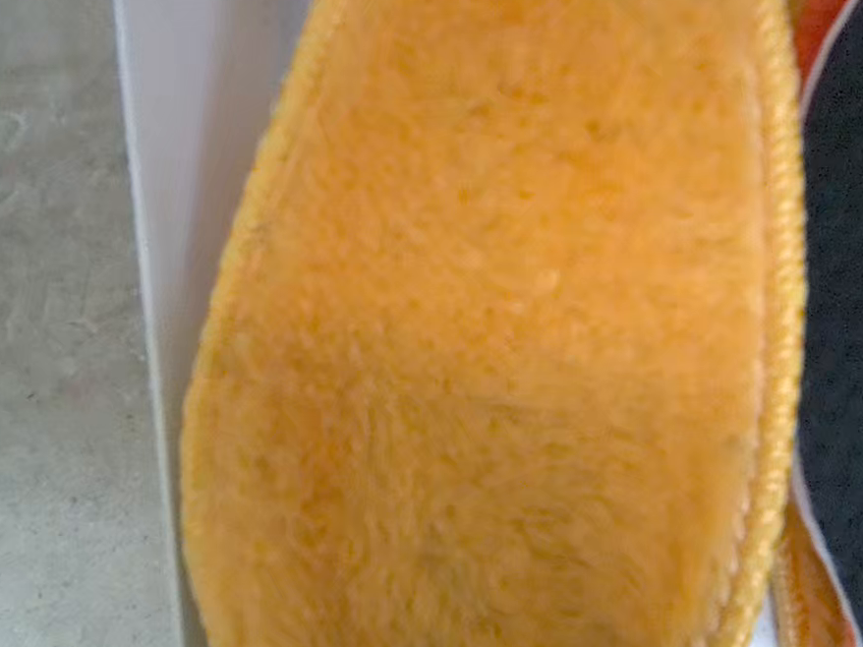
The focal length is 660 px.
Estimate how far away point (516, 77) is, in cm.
8.3
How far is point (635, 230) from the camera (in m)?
0.08
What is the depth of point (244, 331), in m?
0.09
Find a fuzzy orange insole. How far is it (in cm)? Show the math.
Pixel: (485, 436)
Edge pixels: (183, 432), (792, 432)
Size in pixels = 792 - 183 = 609 px
True size ≈ 7.8 cm
Distance = focal length * true size / size in pixels = 660 * 7.8 / 609 = 8.5 cm
